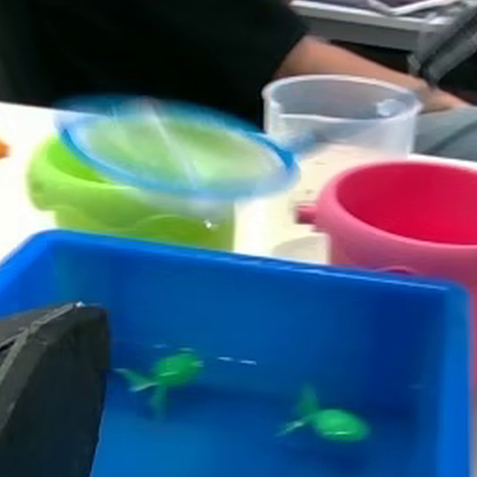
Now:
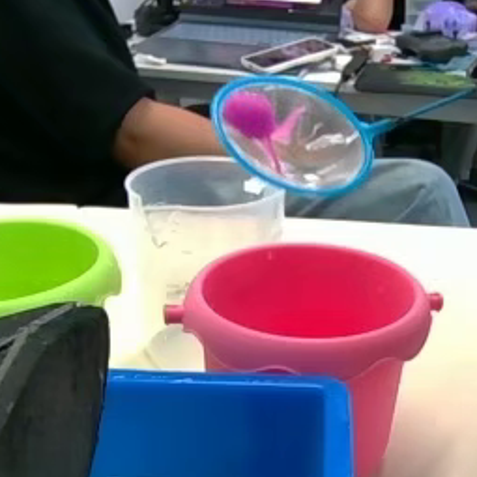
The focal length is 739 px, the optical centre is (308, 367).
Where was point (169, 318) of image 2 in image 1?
[300, 218]
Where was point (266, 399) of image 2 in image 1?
[389, 296]
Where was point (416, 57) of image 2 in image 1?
out of view
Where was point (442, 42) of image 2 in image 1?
out of view
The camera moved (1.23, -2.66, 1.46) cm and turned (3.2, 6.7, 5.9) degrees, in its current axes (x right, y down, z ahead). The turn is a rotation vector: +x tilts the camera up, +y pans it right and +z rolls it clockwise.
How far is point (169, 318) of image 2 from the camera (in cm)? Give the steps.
Match in image 1: (300, 218)
Lens distortion: small
Corrected for the turn = (300, 218) rotated by (-3.2, -6.7, -5.9) degrees = (200, 265)
Parallax in y = 265 - 318 = -53 px
Pixels from centre = 265 - 367 = -102 px
Depth = (focal length · move down - pixels from centre · move ahead) / parallax = (739 · (-2.66) - (-102) · 1.46) / (-53) = (-1965.74 - (-148.92)) / (-53) = -1816.82 / (-53) = 34.3 cm
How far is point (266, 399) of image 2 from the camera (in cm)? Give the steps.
Match in image 1: (389, 296)
Lens distortion: small
Corrected for the turn = (389, 296) rotated by (-3.2, -6.7, -5.9) degrees = (297, 334)
Parallax in y = 334 - 399 = -65 px
Pixels from centre = 334 - 367 = -33 px
Depth = (focal length · move down - pixels from centre · move ahead) / parallax = (739 · (-2.66) - (-33) · 1.46) / (-65) = (-1965.74 - (-48.18)) / (-65) = -1917.56 / (-65) = 29.5 cm
